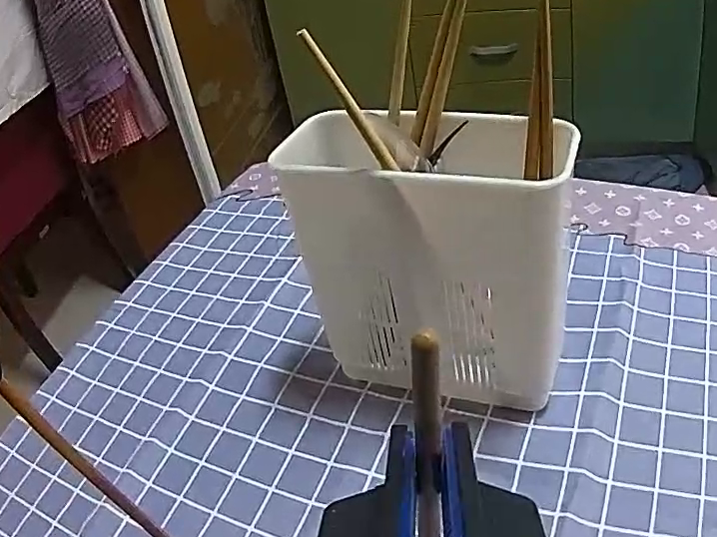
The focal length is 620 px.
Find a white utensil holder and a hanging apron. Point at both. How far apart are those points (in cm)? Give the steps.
White utensil holder: pixel (433, 261), depth: about 29.4 cm
Hanging apron: pixel (64, 21), depth: about 103.8 cm
Gap in the image plane: about 93.8 cm
Depth gap = 103.8 - 29.4 = 74.4 cm
Distance = sqrt(gap in the image plane^2 + depth gap^2) = sqrt(93.8^2 + 74.4^2) = 119.7 cm
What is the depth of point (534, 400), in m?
0.346
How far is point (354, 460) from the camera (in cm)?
34.3
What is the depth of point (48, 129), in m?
1.291
